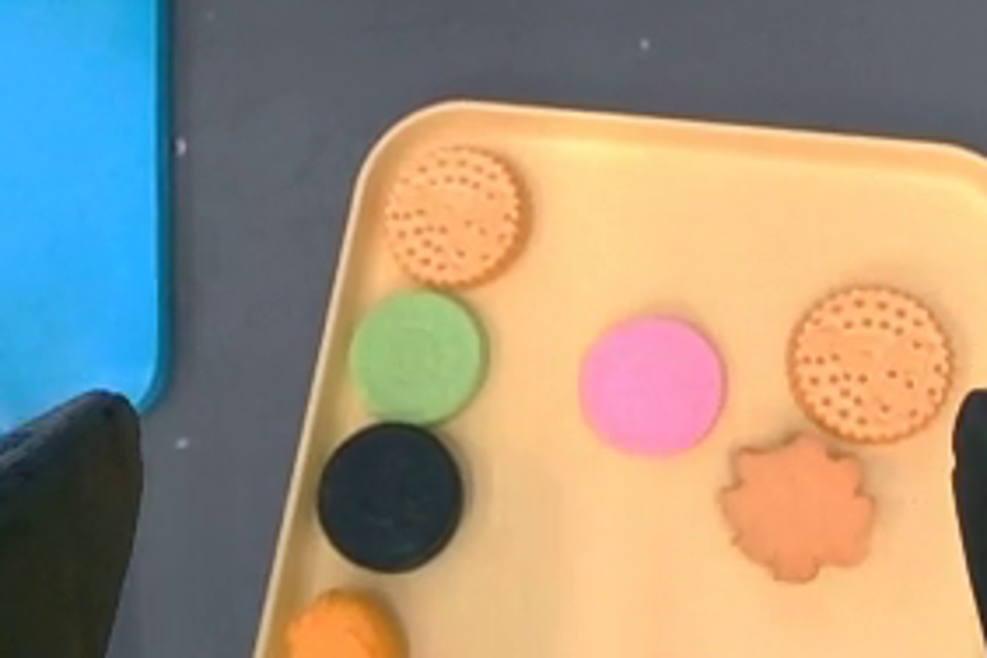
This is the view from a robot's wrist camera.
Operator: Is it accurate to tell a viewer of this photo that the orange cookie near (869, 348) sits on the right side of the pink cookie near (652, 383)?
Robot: yes
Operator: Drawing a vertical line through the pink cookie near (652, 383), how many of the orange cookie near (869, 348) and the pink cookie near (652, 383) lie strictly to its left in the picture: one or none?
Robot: none
